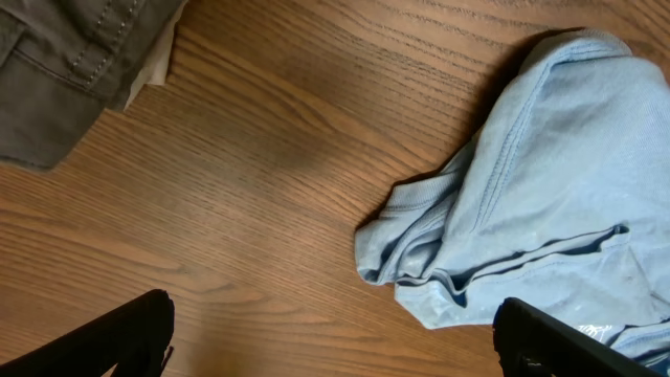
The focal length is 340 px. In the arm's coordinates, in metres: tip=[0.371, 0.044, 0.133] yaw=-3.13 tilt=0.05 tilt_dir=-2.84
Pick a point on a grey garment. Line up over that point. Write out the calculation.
Grey garment: at (75, 42)
Going straight down, the gripper lands at: (325, 149)
Gap right in the image: about -0.089 m
Gap up in the image: about 0.066 m
Image right, in the arm's axes = (cos(yaw), sin(yaw)) = (cos(-3.13), sin(-3.13)) = (-1.000, -0.012)
Image up, in the arm's axes = (-sin(yaw), cos(yaw)) = (0.012, -1.000)
Move = gap right * image right + gap up * image up = -0.089 * (-1.000, -0.012) + 0.066 * (0.012, -1.000) = (0.090, -0.065) m
New position = tip + move = (0.371, 0.044) + (0.090, -0.065) = (0.461, -0.021) m
Distance to move = sqrt(0.090^2 + (-0.065)^2) = 0.111 m
Lined up before the move (within 0.02 m)? 0.111 >= 0.02, so no
